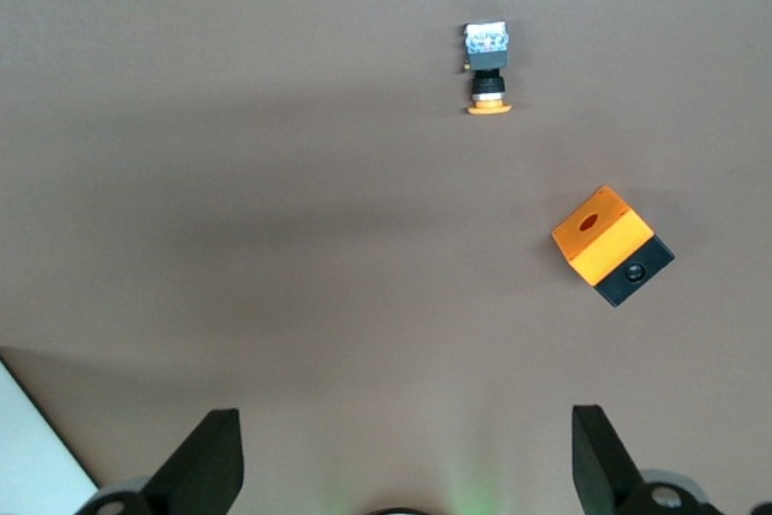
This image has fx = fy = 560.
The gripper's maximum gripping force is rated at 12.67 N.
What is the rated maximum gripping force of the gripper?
The gripper's maximum gripping force is rated at 12.67 N.

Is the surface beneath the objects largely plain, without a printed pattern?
Yes, the surface is largely plain.

How far is the orange cube at x=611, y=242 in front of your fingers, counting only the gripper's forward direction?
31.9 centimetres

What's the sideways correction so the jaws line up with the orange cube at x=611, y=242?
right 15.7 centimetres

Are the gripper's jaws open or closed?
The gripper's jaws are open, with a wide gap between them.

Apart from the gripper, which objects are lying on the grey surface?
An orange and black block and a small device with a clear top section, a black middle and a yellow-orange end are lying on the surface.

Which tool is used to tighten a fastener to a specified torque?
A torque wrench

